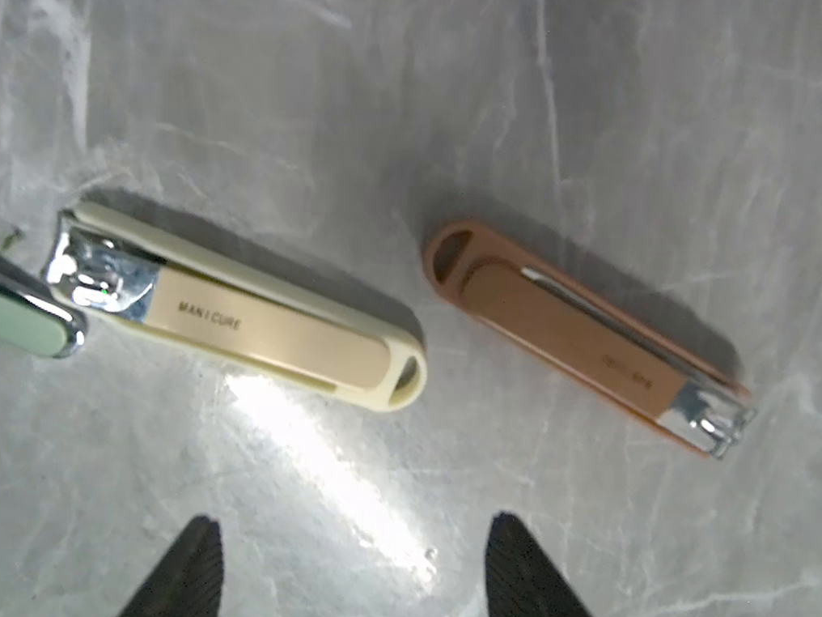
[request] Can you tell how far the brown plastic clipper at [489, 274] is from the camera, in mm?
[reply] About 122 mm from the camera.
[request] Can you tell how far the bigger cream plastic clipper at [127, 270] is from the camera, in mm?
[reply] About 112 mm from the camera.
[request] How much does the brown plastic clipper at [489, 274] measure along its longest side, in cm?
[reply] Probably 8.5 cm.
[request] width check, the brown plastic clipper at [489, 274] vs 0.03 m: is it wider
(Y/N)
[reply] N
